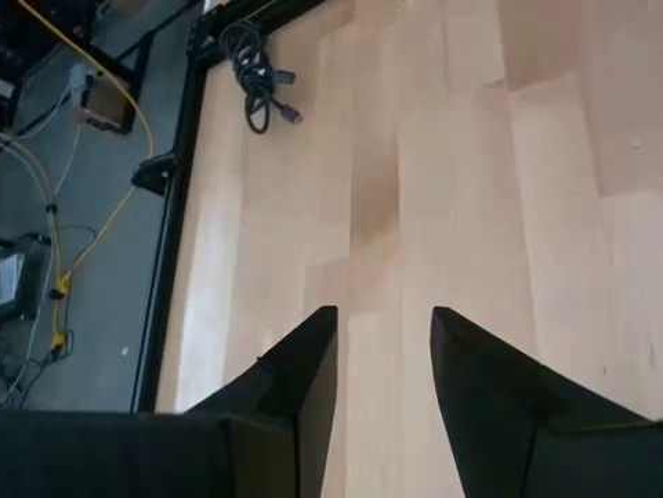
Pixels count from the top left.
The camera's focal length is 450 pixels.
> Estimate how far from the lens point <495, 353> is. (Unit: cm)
7.9 cm
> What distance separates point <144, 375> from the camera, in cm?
47.5 cm
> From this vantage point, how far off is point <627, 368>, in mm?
240 mm
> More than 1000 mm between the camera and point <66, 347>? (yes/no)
yes
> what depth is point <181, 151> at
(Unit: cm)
57.0 cm
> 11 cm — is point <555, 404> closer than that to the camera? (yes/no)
yes
